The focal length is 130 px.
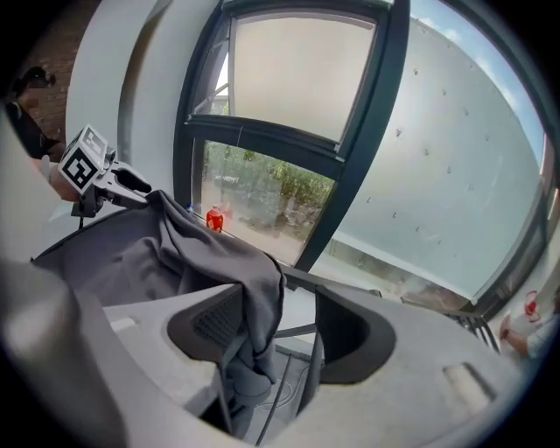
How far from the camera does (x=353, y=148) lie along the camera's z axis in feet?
1.188

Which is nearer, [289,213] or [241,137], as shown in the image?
[241,137]

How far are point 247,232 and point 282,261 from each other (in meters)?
0.291

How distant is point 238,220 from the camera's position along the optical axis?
83.2 cm

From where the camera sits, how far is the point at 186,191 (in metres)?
0.812

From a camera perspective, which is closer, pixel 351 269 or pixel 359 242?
pixel 359 242

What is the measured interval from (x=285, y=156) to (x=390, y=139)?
425mm

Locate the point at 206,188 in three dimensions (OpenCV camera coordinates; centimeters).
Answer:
(-50.2, -22.9, 84.9)

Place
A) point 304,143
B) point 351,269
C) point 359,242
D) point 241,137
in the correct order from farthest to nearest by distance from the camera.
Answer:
point 351,269
point 359,242
point 241,137
point 304,143

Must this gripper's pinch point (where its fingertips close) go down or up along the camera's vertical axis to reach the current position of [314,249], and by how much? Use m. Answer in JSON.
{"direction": "down", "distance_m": 0.073}

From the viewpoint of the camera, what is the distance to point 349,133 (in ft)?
1.184

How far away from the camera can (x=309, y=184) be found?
57.6cm

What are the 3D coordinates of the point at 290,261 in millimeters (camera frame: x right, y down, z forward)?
(77, 249, 801)

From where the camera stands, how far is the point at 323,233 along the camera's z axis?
1.699 feet

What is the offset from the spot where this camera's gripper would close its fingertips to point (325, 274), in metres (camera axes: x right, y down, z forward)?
(0.291, 0.266, 0.631)

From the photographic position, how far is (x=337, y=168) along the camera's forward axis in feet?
1.396

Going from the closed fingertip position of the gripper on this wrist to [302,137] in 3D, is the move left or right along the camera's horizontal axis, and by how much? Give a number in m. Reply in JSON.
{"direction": "right", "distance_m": 0.095}

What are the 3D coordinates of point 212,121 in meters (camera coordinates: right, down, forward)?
(-0.313, -0.479, 0.506)

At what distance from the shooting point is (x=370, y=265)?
1.991 feet

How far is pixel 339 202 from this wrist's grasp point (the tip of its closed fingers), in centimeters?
43.0

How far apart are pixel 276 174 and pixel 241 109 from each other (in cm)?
39.1

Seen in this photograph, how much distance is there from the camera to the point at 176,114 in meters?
0.500

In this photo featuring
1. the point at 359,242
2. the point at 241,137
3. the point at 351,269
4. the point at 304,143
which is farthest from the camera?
the point at 351,269

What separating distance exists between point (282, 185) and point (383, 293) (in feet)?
2.938

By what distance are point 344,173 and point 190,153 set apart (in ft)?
2.857

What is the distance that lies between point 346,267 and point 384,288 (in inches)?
12.12

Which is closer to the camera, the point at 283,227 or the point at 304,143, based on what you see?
the point at 304,143
